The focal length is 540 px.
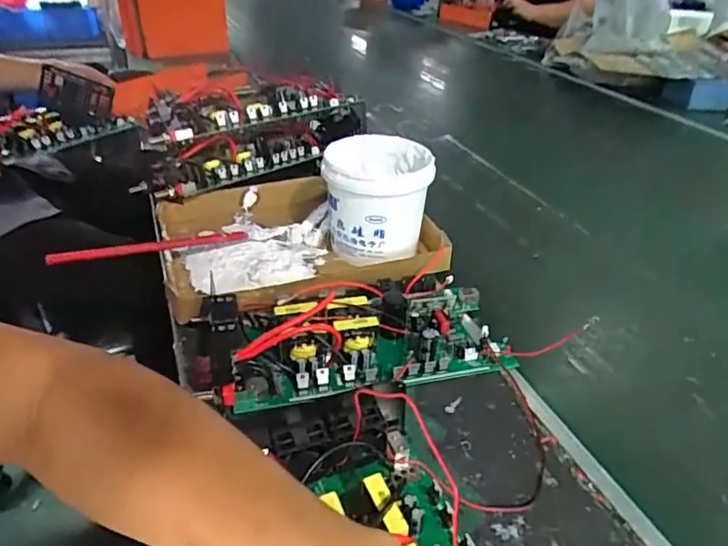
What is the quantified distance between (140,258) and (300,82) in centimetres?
38.8

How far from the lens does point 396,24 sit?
178.9 cm

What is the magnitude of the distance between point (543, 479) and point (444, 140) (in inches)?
29.02

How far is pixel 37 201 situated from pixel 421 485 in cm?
91.4

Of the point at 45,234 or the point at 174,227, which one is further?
the point at 45,234

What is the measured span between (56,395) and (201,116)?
19.22 inches

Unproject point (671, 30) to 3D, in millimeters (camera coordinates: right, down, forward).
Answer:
(824, -649, 1442)

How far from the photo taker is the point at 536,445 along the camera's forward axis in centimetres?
43.0

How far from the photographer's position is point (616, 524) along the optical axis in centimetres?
37.7

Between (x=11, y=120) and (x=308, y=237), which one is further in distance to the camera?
(x=11, y=120)

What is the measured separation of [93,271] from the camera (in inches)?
36.02

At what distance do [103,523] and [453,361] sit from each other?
0.999 ft

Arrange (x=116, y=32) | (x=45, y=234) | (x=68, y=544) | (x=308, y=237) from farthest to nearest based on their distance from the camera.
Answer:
(x=116, y=32)
(x=68, y=544)
(x=45, y=234)
(x=308, y=237)

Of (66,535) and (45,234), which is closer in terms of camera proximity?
(45,234)

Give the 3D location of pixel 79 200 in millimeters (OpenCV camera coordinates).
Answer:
(-562, -144, 1064)

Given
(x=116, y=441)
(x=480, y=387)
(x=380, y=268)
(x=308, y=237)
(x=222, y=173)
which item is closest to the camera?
(x=116, y=441)

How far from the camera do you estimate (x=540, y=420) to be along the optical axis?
17.78 inches

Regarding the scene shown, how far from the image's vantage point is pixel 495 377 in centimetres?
48.9

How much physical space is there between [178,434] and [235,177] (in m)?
0.492

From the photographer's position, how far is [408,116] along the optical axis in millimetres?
1154

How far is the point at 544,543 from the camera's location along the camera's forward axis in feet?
1.188

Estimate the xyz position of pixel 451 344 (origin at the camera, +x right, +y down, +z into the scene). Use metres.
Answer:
(0.084, 0.068, 0.514)

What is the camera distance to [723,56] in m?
1.318
